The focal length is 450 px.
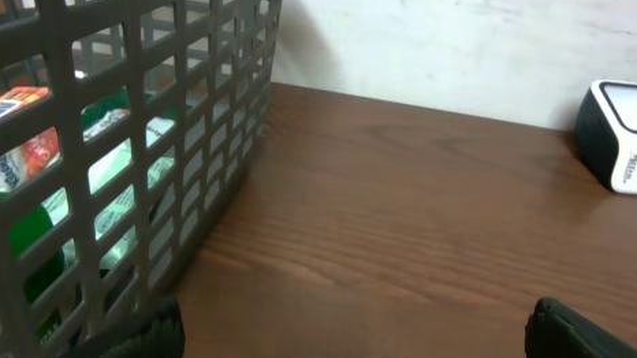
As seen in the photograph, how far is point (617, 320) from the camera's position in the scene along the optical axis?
1.017ft

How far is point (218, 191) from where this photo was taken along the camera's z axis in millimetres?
352

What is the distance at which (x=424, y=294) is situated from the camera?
31.8cm

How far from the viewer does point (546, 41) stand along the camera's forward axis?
1.713 feet

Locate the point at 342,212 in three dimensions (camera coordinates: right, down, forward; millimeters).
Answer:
(22, 29, 391)

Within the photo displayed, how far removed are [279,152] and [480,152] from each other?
233mm

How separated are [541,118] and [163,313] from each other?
60.2 cm

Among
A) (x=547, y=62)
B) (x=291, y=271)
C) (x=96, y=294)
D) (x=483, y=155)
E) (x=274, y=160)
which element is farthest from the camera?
(x=547, y=62)

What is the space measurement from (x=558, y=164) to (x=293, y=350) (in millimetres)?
389

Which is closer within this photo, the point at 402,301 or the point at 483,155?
the point at 402,301

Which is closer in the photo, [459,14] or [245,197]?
[245,197]

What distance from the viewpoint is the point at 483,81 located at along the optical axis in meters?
0.57

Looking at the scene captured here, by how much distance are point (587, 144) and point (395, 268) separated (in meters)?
0.32

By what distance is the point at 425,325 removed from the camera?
0.968 feet

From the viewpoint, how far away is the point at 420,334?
0.951 ft

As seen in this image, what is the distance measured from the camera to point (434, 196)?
1.387ft

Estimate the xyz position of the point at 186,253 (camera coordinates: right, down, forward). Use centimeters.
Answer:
(-9.2, 5.2, 32.1)

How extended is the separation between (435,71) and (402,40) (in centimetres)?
6.1

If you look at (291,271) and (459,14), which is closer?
(291,271)

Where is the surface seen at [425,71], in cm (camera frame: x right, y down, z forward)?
(14.3, -14.3, 57.6)

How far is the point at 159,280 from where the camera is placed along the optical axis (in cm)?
27.5

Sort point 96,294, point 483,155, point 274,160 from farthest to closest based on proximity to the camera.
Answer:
point 483,155 > point 274,160 > point 96,294

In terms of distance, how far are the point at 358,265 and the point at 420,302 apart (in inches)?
2.09
